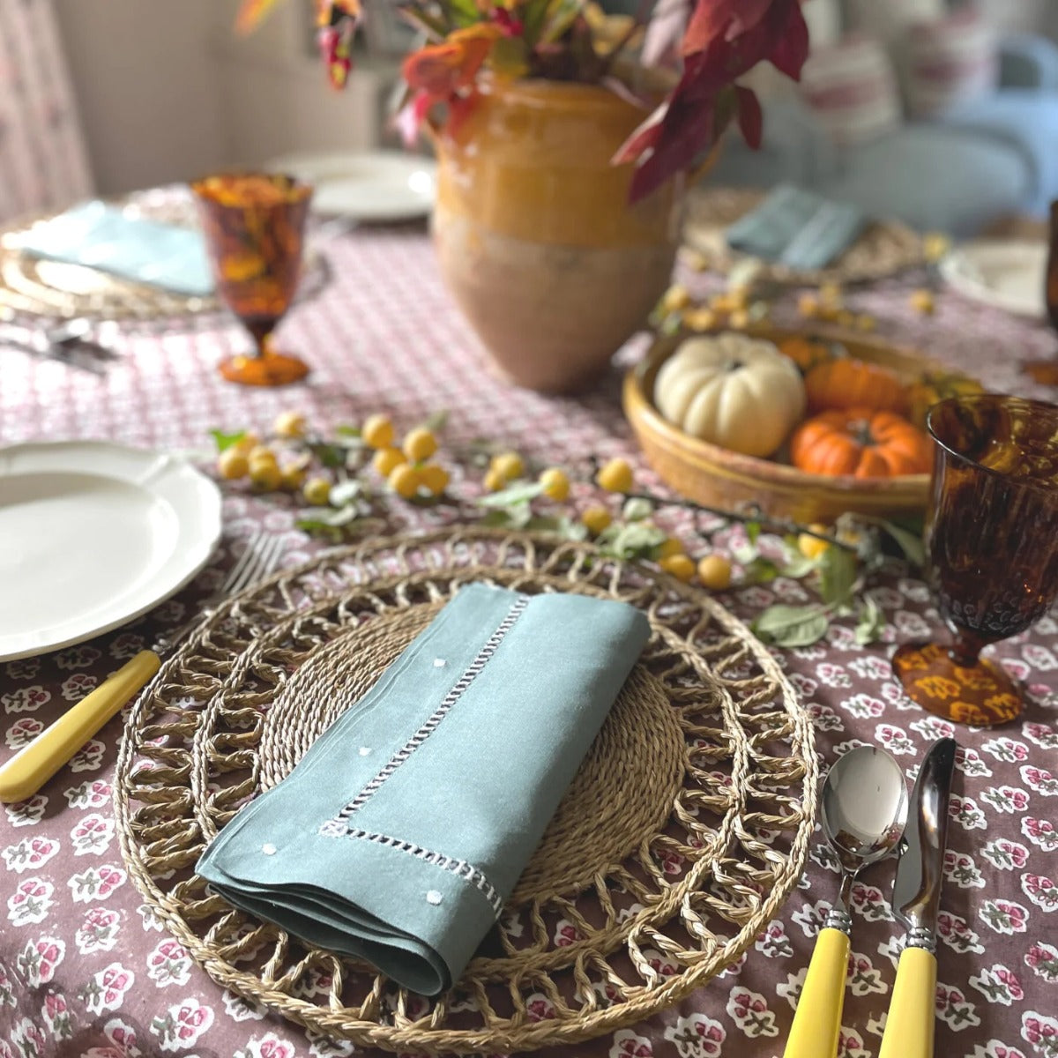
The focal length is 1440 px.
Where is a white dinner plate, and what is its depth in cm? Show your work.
Position in the image: (366, 182)
Edge pixels: (269, 167), (435, 190)
Size in the image = √((435 - 269)² + (190 - 167)²) = 168 px
Actual size ≈ 16.7 cm
Depth = focal length · actual size / size in the image = 1440 · 16.7 / 168 = 143.1 cm
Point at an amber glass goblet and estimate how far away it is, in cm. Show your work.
Position in the image: (255, 261)
Edge pixels: (249, 173), (265, 384)
Size in the image = √((265 - 249)² + (384 - 173)²) = 212 px
Actual size ≈ 15.1 cm
Depth = focal length · actual size / size in the image = 1440 · 15.1 / 212 = 102.6 cm
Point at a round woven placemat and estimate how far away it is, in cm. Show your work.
Position in the image: (848, 266)
Edge pixels: (686, 222), (922, 263)
Size in the image = √((922 - 686)² + (263 - 222)²) = 240 px
Actual size ≈ 22.4 cm
Depth = focal length · actual size / size in the image = 1440 · 22.4 / 240 = 134.4 cm
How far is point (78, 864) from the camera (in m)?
0.691
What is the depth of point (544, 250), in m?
0.991
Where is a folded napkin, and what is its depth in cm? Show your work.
Position in the image: (432, 784)
Edge pixels: (292, 930), (607, 599)
Size in the image = √((607 - 292)² + (930 - 599)²) = 457 px
Actual size ≈ 22.0 cm
Depth = focal length · actual size / size in the image = 1440 · 22.0 / 457 = 69.3 cm
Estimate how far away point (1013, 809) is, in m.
0.739
